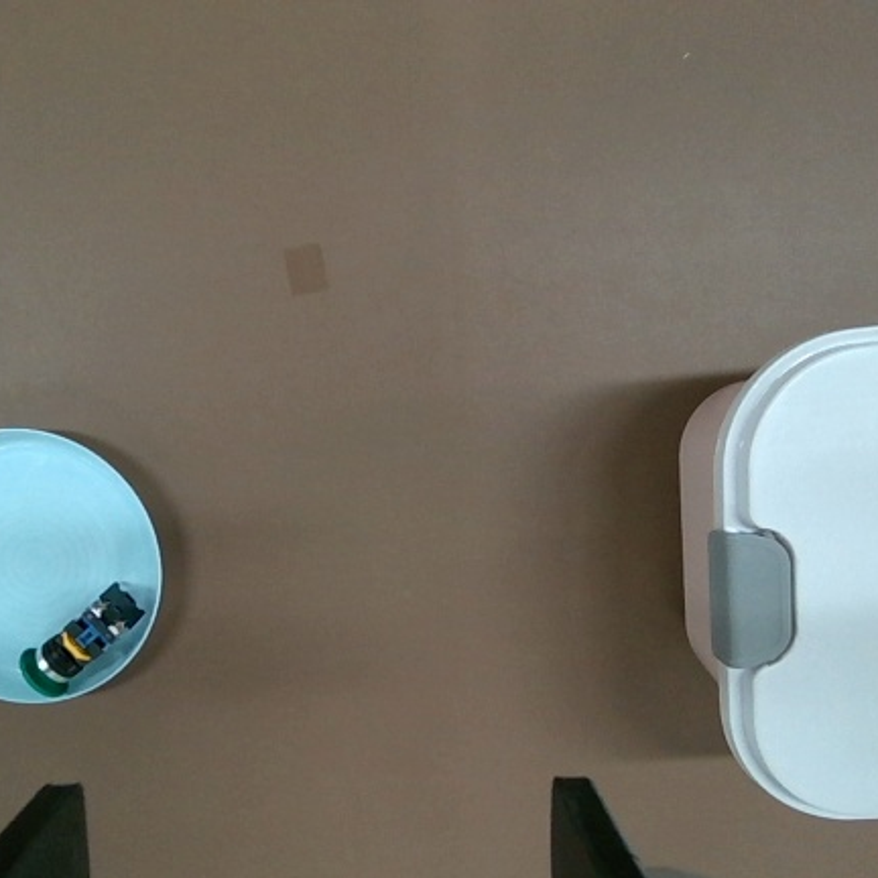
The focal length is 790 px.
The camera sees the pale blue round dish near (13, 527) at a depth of 53 cm.
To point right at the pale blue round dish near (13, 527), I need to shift 23 cm to the left and 1 cm up.
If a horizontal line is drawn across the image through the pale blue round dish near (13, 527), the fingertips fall below it.
